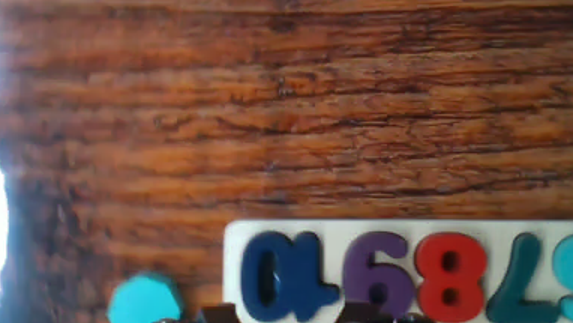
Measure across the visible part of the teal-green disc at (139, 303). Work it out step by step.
Real size ≈ 4.0 cm
Endpoints: (108, 317), (177, 288)
Size in pixels = √((177 - 108)² + (317 - 288)²) = 75 px
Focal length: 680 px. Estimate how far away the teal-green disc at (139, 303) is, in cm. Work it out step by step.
Depth = focal length · real size / size in pixels = 680 · 4.0 / 75 = 36.3 cm
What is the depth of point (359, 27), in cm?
37.1
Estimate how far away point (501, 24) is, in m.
0.371
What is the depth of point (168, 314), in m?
0.356
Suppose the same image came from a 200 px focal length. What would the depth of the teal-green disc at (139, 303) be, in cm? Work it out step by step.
Depth = focal length · real size / size in pixels = 200 · 4.0 / 75 = 10.7 cm
